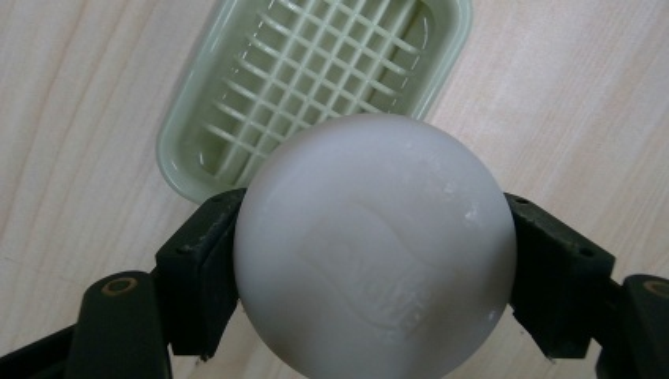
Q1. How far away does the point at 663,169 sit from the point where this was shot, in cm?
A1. 17.2 centimetres

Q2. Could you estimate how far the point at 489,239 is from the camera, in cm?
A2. 7.2 centimetres

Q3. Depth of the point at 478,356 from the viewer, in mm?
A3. 183 millimetres

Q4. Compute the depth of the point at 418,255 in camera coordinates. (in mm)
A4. 71 millimetres

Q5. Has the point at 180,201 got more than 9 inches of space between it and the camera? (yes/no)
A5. no

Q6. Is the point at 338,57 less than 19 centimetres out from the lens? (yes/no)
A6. yes

